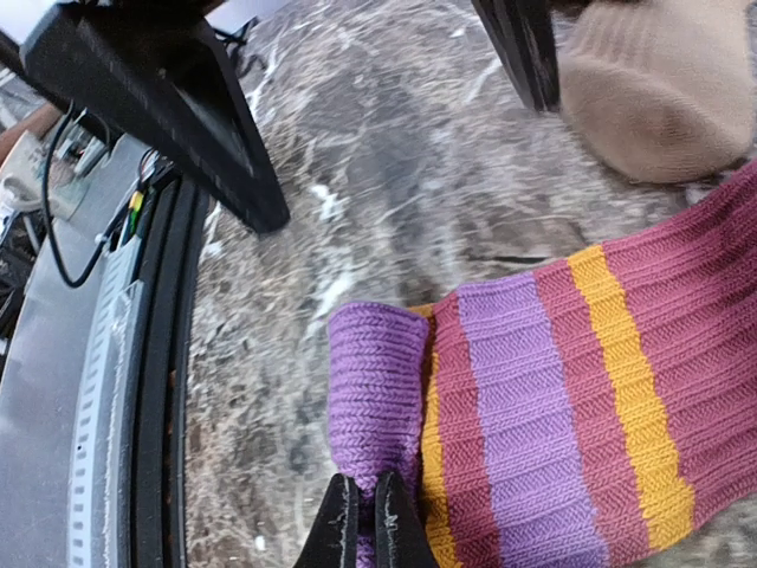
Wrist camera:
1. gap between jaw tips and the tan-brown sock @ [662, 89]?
13.8 cm
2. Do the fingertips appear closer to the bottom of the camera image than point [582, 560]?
no
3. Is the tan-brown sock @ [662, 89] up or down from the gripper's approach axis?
up
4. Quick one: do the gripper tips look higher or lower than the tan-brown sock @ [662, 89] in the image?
lower
